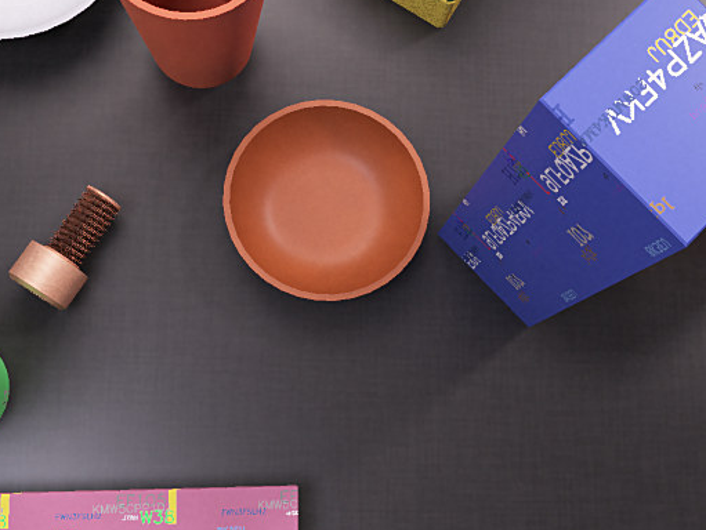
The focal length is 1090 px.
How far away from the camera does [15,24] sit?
53.7 cm

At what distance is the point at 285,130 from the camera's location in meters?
0.536

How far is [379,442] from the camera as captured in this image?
0.530 metres

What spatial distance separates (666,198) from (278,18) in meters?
0.282

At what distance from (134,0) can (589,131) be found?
0.654 ft

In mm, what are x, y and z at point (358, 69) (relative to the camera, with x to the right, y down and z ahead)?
(3, -101, 563)

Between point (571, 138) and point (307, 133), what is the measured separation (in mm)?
216

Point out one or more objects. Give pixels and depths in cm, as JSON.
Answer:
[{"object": "bowl", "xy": [326, 200], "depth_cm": 54.5}, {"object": "box", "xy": [623, 158], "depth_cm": 34.4}, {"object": "bolt", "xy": [65, 251], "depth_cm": 51.2}]

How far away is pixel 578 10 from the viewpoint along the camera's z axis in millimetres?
579

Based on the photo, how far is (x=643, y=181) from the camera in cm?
34.3

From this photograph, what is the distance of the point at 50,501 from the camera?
0.488 metres

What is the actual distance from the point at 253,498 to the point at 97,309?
0.120 meters

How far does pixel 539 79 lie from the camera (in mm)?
570

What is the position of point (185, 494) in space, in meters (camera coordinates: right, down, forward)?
(-0.075, 0.103, 0.494)

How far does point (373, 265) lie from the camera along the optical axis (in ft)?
1.746
